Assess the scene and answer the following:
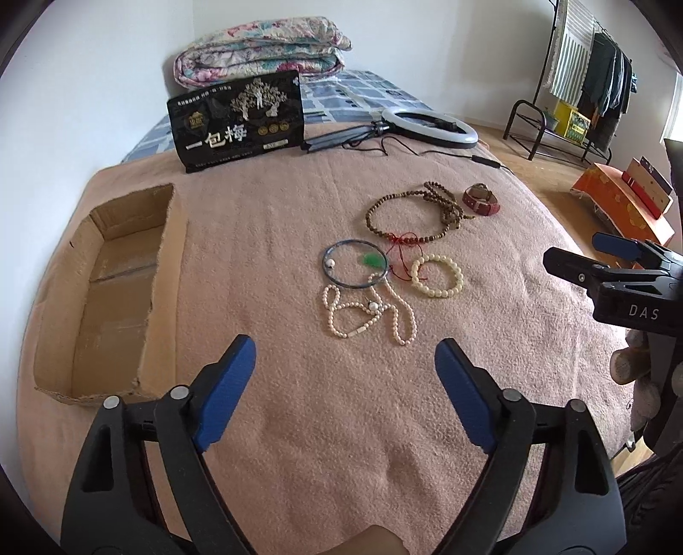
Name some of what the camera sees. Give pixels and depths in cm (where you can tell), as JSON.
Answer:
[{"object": "small green pendant", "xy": [370, 259], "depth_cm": 28.9}, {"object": "pearl necklace", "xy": [366, 316]}, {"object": "red cord", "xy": [401, 252]}, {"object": "cardboard box", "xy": [106, 299]}, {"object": "bed", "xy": [299, 448], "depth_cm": 16.9}]

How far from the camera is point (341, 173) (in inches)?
15.85

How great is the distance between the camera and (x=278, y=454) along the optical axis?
0.16 meters

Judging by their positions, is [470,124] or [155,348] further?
[470,124]

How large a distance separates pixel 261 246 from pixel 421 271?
0.18 m

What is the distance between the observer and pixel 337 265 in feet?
0.93

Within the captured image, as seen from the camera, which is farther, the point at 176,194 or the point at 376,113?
the point at 376,113

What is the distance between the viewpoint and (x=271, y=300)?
0.818ft

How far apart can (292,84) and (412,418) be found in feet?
1.65

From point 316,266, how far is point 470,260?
0.19 metres

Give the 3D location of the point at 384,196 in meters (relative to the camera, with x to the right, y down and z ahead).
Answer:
(0.058, -0.101, 0.354)

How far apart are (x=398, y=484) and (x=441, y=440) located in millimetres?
51

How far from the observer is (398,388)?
20.3 centimetres

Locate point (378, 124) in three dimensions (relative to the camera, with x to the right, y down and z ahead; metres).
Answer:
(0.077, -0.307, 0.499)

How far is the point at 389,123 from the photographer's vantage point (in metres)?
0.53

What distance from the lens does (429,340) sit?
23.2cm

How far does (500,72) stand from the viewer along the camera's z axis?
4.295 feet

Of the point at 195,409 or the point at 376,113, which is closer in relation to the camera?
the point at 195,409
